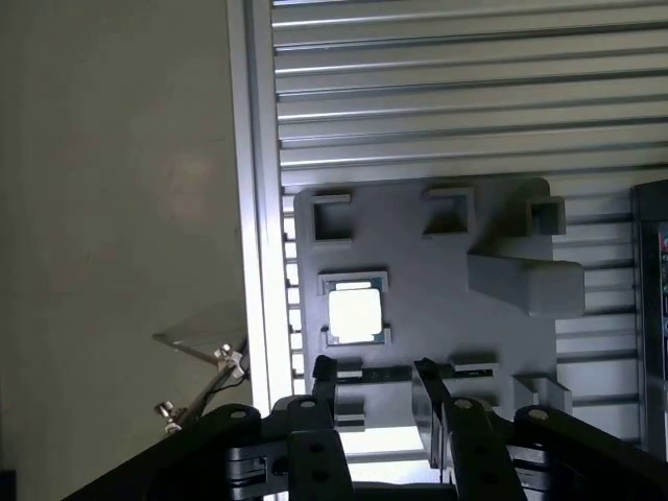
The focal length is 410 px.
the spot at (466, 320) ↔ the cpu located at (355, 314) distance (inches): 3.7
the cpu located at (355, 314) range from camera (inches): 13.0
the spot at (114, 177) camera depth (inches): 47.2
